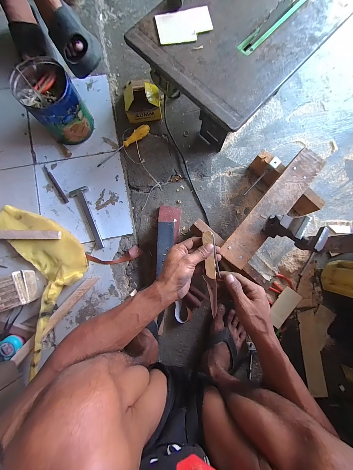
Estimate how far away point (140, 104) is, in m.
0.562
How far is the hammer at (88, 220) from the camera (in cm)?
57.1
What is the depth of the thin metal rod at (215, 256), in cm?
36.2
